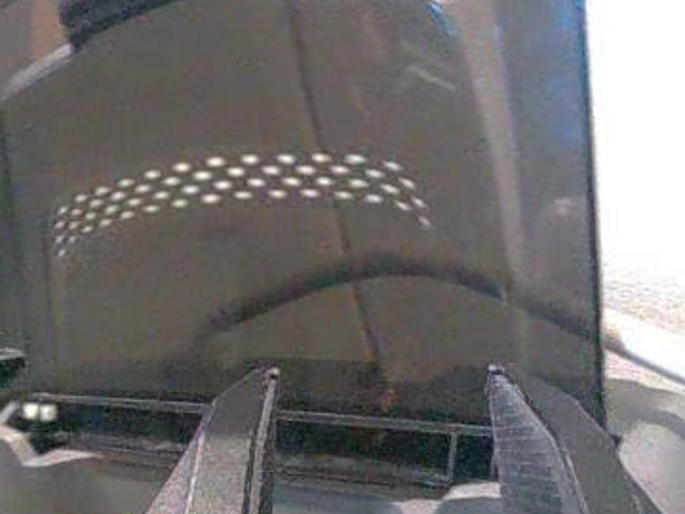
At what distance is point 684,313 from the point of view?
49.0cm

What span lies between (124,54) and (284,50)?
0.104m

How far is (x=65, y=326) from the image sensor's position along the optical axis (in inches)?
19.70

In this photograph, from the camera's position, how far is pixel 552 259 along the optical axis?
1.053 feet

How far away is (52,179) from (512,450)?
17.18 inches

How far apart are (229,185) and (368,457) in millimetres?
164

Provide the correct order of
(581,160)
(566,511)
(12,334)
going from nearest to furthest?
(566,511) → (581,160) → (12,334)

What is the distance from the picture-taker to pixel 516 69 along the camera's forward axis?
1.023ft

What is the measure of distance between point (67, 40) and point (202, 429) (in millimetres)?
403

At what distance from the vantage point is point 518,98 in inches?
12.37

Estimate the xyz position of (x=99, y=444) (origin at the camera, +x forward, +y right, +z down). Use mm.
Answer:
(490, -159, 122)

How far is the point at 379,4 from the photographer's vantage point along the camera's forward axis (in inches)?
13.33

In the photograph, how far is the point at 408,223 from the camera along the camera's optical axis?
1.198ft

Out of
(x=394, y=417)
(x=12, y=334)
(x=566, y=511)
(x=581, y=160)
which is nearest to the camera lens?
(x=566, y=511)

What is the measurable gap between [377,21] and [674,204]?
0.249 metres

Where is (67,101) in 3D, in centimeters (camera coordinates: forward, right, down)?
(45.4, -16.4, -9.2)

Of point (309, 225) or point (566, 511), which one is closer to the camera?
point (566, 511)

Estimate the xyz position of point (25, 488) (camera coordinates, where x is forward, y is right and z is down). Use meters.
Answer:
(0.479, -0.204, 0.149)

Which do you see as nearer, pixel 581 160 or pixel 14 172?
pixel 581 160

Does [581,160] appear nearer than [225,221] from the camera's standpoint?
Yes

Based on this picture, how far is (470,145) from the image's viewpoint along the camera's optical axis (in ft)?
1.093

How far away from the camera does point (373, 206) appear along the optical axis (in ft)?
1.230

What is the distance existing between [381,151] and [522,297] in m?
0.094
